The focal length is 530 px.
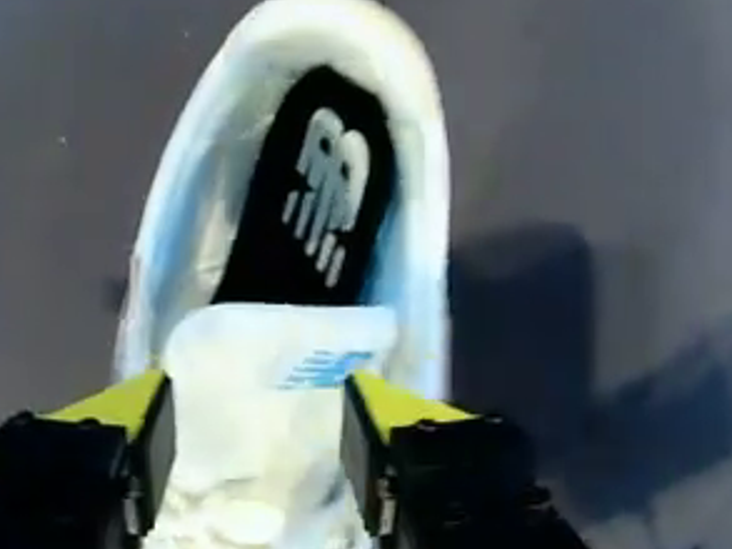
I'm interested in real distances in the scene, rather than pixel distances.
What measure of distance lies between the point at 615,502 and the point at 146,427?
0.29 metres

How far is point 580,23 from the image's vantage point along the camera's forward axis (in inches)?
9.25

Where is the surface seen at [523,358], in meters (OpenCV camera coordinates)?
(0.078, 0.043, 0.253)

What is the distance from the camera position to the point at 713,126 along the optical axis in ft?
0.83

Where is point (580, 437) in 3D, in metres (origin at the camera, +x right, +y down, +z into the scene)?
(0.119, 0.092, 0.264)

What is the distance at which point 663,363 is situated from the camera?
265 millimetres

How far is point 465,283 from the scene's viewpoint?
0.24 m

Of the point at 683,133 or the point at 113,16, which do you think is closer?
the point at 113,16

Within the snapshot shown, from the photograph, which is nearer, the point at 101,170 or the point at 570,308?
the point at 101,170

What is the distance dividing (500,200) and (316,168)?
101 millimetres

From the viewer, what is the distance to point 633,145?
246 mm

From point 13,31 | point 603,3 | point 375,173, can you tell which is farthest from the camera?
point 603,3

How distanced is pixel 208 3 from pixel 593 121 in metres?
0.20

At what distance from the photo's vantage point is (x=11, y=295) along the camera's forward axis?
0.724 feet

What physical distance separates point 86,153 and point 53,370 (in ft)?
0.36

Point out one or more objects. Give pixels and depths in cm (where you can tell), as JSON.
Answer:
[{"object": "raised white tongue", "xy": [261, 370]}, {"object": "black insole", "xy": [316, 198], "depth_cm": 18.3}]

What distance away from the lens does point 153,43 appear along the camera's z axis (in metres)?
0.21

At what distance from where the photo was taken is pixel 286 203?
182 mm
